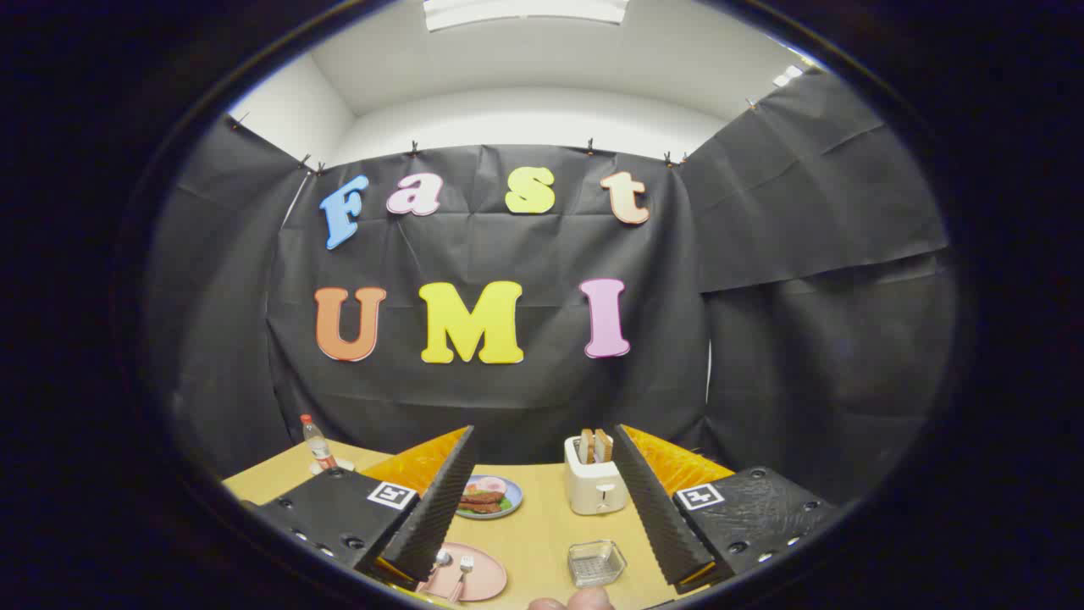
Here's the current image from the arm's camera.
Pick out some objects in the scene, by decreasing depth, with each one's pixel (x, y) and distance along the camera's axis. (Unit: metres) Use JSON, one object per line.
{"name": "orange letter", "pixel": [622, 187], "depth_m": 1.000}
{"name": "yellow letter", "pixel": [530, 192], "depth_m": 0.953}
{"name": "pink letter", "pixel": [607, 340], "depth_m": 0.903}
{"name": "yellow letter", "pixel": [493, 315], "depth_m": 0.878}
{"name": "pink letter", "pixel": [417, 194], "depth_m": 0.871}
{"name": "blue letter", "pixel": [345, 200], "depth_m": 0.808}
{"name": "orange letter", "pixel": [329, 301], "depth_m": 0.761}
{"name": "bread slice", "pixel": [603, 444], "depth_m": 0.526}
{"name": "white toaster", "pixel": [593, 488], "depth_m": 0.410}

